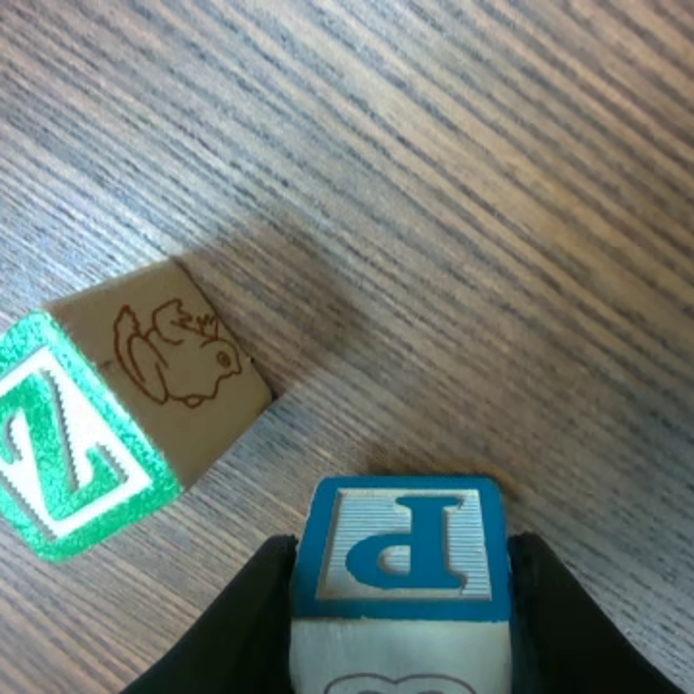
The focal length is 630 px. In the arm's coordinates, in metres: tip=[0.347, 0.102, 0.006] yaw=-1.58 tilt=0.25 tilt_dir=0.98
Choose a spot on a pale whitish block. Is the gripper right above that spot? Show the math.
Pale whitish block: at (409, 635)
Going straight down, the gripper lands at: (401, 569)
Offset right in the image ~ 0.006 m
Offset up in the image ~ 0.007 m (measured parallel to the ground, though from here the point appears below the landing spot)
Image right, in the arm's axes = (cos(yaw), sin(yaw)) = (cos(-1.58), sin(-1.58)) = (-0.009, -1.000)
Image up, in the arm's axes = (-sin(yaw), cos(yaw)) = (1.000, -0.009)
Move = offset right * image right + offset up * image up = 0.006 * (-0.009, -1.000) + 0.007 * (1.000, -0.009) = (0.007, -0.006) m
New position = tip + move = (0.347, 0.102) + (0.007, -0.006) = (0.354, 0.096) m
Length of the move = sqrt(0.007**2 + (-0.006)**2) = 0.009 m
Lined up (within 0.02 m)? 0.009 < 0.02, so yes
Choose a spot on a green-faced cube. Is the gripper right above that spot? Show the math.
Green-faced cube: at (101, 405)
Going straight down, the gripper lands at: (401, 569)
Offset right in the image ~ -0.034 m
Offset up in the image ~ 0.030 m
Image right, in the arm's axes = (cos(yaw), sin(yaw)) = (cos(-1.58), sin(-1.58)) = (-0.009, -1.000)
Image up, in the arm's axes = (-sin(yaw), cos(yaw)) = (1.000, -0.009)
Move = offset right * image right + offset up * image up = -0.034 * (-0.009, -1.000) + 0.030 * (1.000, -0.009) = (0.030, 0.034) m
New position = tip + move = (0.347, 0.102) + (0.030, 0.034) = (0.377, 0.136) m
Length of the move = sqrt(0.030**2 + 0.034**2) = 0.045 m
Lined up (within 0.02 m)? 0.045 >= 0.02, so no
